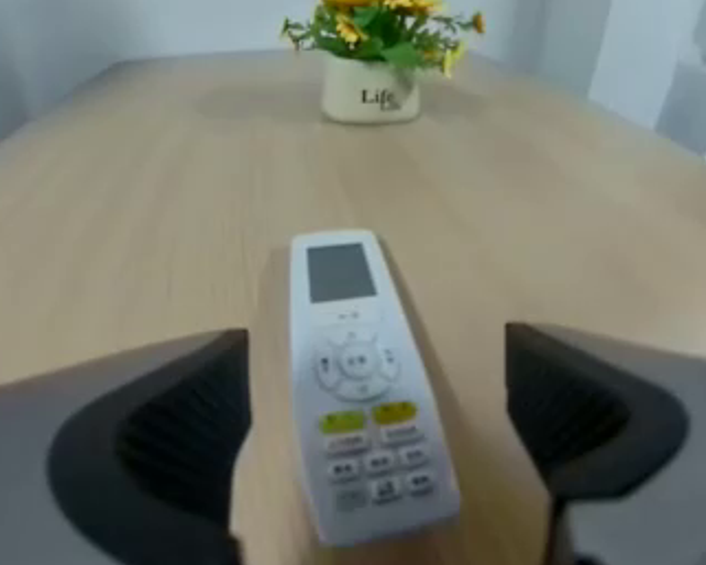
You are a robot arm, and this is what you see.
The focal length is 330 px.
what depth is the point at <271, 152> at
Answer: 30.8 cm
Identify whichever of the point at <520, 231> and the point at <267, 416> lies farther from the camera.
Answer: The point at <520, 231>
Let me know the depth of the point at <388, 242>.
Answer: 23.5 cm
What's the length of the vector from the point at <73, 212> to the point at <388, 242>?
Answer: 26.0 cm
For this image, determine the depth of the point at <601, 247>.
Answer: 24.2 cm
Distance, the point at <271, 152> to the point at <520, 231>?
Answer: 24.2 cm
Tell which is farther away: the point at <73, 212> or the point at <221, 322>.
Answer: The point at <73, 212>
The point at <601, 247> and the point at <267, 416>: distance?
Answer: 27.2 cm
